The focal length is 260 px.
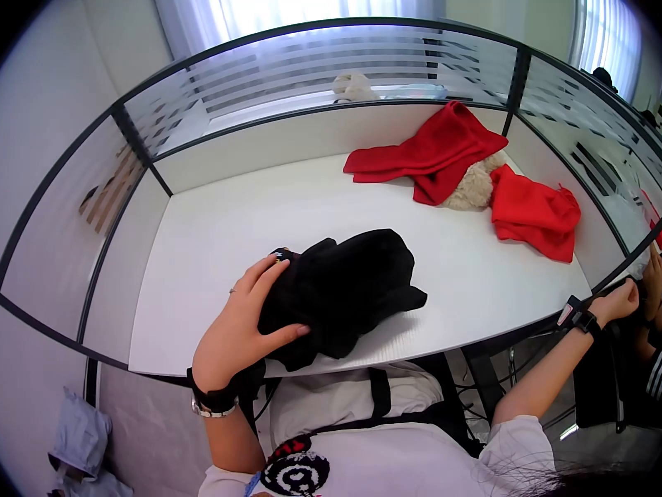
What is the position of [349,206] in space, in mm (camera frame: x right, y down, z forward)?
(37, -88, 519)

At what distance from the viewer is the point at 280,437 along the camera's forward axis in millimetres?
346

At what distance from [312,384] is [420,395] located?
7.40 inches

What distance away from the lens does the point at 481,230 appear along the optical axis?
0.45 m

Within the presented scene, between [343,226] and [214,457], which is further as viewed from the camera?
[343,226]

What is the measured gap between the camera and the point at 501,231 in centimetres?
42.0

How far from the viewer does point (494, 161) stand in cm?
44.3

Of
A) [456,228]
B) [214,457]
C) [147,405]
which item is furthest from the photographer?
[147,405]

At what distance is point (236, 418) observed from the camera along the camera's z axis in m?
0.26

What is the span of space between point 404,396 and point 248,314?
0.28 meters

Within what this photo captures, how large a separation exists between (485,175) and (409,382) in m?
0.42

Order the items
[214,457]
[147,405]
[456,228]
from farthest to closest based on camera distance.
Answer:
[147,405], [456,228], [214,457]

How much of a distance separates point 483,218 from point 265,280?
44.7cm

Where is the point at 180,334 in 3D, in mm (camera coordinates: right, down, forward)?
(-308, 169, 430)

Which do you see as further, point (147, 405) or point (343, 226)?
point (147, 405)

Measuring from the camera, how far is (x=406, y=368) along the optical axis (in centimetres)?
42.2

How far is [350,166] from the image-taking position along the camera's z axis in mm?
571

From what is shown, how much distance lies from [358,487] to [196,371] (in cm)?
22.2

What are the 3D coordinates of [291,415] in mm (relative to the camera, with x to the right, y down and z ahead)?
(-70, 284, 365)

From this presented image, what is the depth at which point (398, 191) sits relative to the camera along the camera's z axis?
516mm

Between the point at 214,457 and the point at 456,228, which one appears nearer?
the point at 214,457

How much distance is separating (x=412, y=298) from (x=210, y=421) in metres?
0.32

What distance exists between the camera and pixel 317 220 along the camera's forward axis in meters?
0.52
